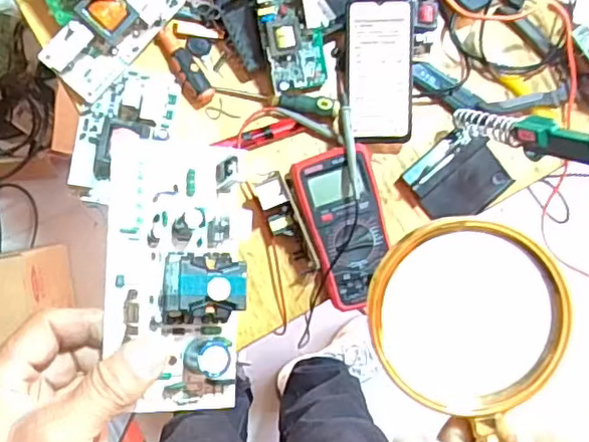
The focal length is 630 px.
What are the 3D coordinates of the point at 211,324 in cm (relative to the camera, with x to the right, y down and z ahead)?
(-4.6, 5.7, 34.6)

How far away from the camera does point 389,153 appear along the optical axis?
754mm

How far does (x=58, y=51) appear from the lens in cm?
68.1

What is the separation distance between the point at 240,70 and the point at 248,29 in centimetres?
4.8

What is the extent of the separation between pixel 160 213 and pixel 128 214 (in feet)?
0.057

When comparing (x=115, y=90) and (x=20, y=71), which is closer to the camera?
(x=115, y=90)

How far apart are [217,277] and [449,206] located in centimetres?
49.6

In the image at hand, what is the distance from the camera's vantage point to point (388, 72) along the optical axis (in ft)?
2.348

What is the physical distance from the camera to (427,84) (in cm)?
74.2

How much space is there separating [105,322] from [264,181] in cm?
40.0

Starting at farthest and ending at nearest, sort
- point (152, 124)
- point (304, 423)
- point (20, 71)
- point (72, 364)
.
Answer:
1. point (20, 71)
2. point (304, 423)
3. point (152, 124)
4. point (72, 364)

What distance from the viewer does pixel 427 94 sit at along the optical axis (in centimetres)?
74.6

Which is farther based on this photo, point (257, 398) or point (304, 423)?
point (257, 398)

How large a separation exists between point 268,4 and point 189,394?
476 mm

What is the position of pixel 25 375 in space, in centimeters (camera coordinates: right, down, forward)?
(-13.1, 7.5, 30.3)

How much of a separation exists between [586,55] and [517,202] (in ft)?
2.019

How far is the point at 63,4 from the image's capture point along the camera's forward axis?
2.255ft

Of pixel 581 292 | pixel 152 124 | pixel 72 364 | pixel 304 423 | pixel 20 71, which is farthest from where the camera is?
pixel 581 292

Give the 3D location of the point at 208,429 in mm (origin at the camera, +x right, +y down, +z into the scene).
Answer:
(-110, 266, 800)

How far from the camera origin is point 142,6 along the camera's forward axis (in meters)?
0.701

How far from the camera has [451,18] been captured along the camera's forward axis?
73.5 centimetres

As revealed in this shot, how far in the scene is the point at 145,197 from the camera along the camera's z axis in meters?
0.343

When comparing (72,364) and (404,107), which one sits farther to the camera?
(404,107)
